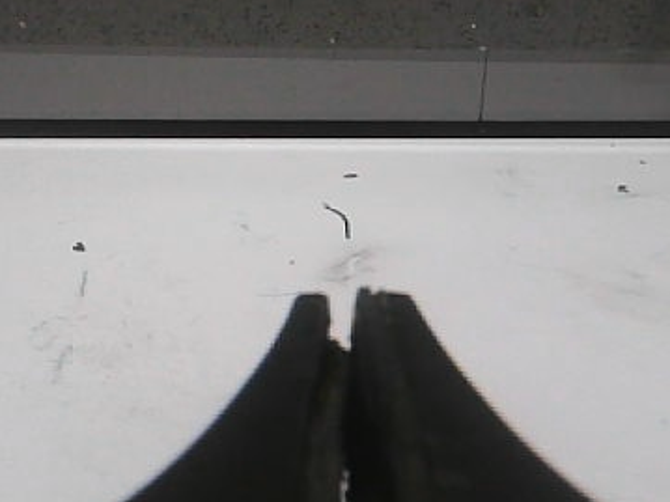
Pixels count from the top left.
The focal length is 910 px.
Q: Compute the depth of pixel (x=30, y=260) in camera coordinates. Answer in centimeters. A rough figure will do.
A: 43 centimeters
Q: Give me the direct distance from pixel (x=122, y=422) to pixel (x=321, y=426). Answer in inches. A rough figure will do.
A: 11 inches
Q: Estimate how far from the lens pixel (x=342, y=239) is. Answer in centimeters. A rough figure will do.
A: 45 centimeters
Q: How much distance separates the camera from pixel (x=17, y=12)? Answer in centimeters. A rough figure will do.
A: 49 centimeters
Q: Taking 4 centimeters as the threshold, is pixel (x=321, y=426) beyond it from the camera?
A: yes
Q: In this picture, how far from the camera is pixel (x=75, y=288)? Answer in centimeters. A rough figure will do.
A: 41 centimeters
